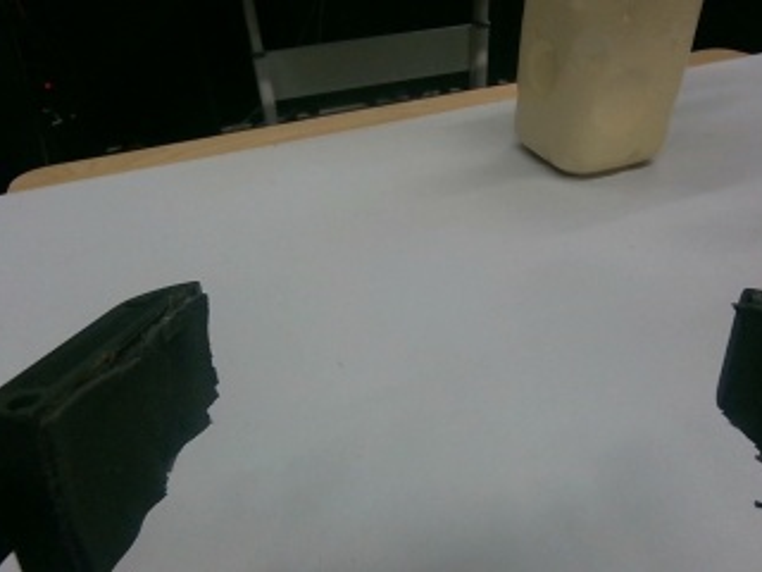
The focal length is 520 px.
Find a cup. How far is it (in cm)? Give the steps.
Location: (603, 82)
Edge pixels: (517, 88), (679, 88)
Size in the image = 679 − 517 = 162 px
Physical size ≈ 9.9 cm
Depth = focal length × physical size / size in the image = 520 × 9.9 / 162 = 31.8 cm
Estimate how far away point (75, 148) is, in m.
1.46
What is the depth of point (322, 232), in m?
0.29
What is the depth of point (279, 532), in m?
0.16
